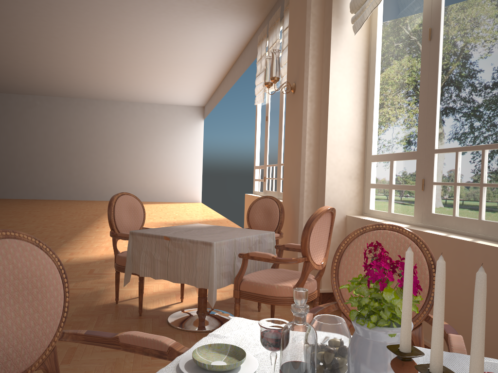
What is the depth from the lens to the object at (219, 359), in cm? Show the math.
Edges: (192, 356), (246, 356)
Actual size across the line of sight ≈ 11.6 cm
Size in the image = 246 - 192 = 54 px
Focal length ≈ 430 px
Depth = focal length * actual size / size in the image = 430 * 11.6 / 54 = 92.4 cm
